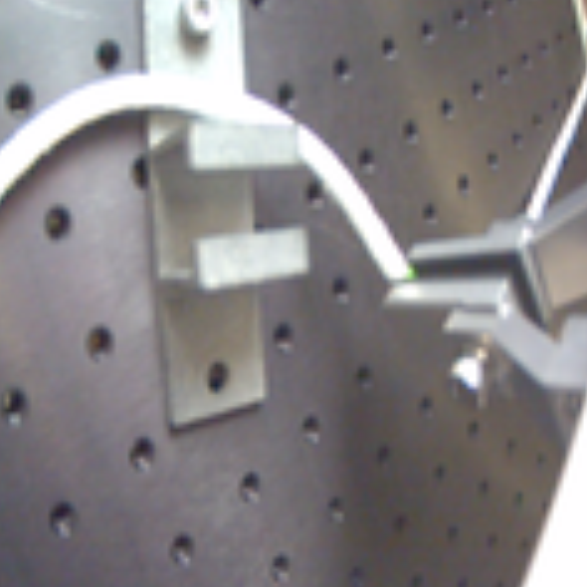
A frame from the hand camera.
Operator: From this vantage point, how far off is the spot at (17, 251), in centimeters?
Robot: Seen from the camera, the spot at (17, 251) lies at a depth of 11.1 cm.
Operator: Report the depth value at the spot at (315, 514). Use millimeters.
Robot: From the viewpoint of this photo, the spot at (315, 514) is 163 mm away.
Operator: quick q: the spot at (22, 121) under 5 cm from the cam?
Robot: No.
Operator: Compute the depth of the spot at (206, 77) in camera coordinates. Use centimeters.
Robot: From where the picture was taken, the spot at (206, 77) is about 13.5 cm away.
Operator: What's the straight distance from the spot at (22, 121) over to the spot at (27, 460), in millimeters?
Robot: The spot at (22, 121) and the spot at (27, 460) are 61 mm apart.
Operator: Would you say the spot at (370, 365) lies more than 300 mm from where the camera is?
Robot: No.
